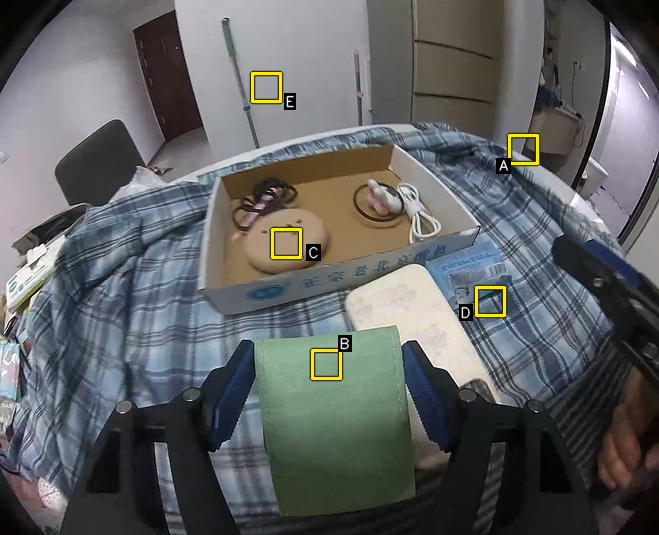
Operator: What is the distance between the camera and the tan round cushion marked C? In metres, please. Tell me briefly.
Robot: Approximately 0.227 m.
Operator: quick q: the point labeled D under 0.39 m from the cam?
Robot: yes
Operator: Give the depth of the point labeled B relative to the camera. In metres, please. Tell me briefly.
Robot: Roughly 0.110 m from the viewpoint.
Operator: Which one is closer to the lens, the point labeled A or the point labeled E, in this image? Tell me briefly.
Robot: Closer: the point labeled E
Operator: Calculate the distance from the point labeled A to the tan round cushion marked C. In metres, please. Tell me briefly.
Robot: Approximately 1.928 m.
